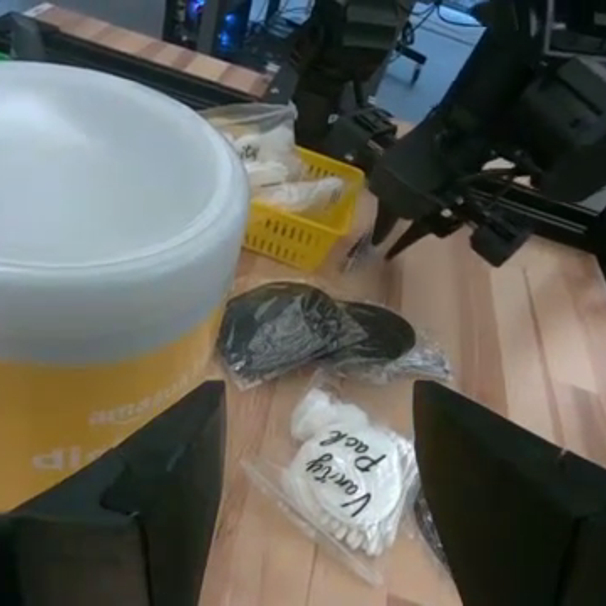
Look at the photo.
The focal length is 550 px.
In the end effector's frame, where vertically is the white sachet at column 347, row 478 compared with the gripper's line of pointing?
0.143 m down
How far across, left or right, is the white sachet at column 347, row 478 from the jaws?
0.029 m to the right
find the forward offset of the white sachet at column 347, row 478 from the fingertips along the gripper's pointing direction
0.163 m
